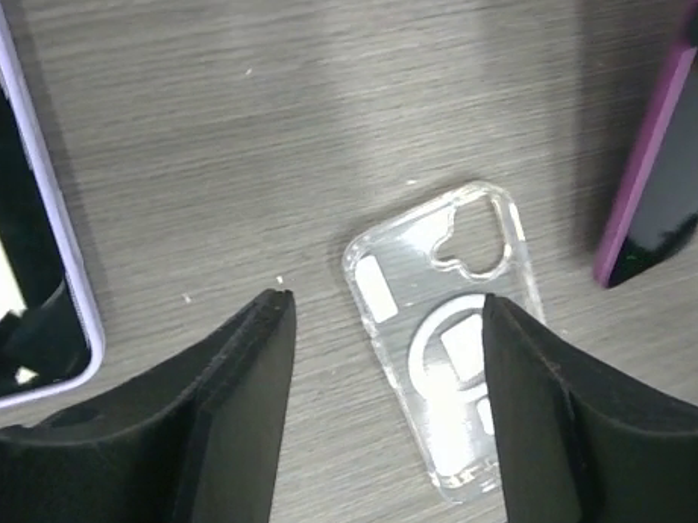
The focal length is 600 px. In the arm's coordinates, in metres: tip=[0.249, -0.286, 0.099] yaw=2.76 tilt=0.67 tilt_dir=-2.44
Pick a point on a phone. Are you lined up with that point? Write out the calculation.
Phone: pixel (6, 314)
Spot straight below the gripper: (308, 219)
Error right in the image ≈ -0.101 m
Error up in the image ≈ -0.018 m
Image right, in the arm's axes = (cos(yaw), sin(yaw)) = (cos(2.76), sin(2.76)) = (-0.928, 0.372)
Image up, in the arm's axes = (-sin(yaw), cos(yaw)) = (-0.372, -0.928)
Move = error right × image right + error up × image up = -0.101 × (-0.928, 0.372) + (-0.018) × (-0.372, -0.928) = (0.100, -0.021) m
Goal = tip + move = (0.249, -0.286) + (0.100, -0.021) = (0.349, -0.307) m
Distance to move = √(0.100² + (-0.021)²) = 0.102 m
Lined up (within 0.02 m)? 0.102 ≥ 0.02, so no
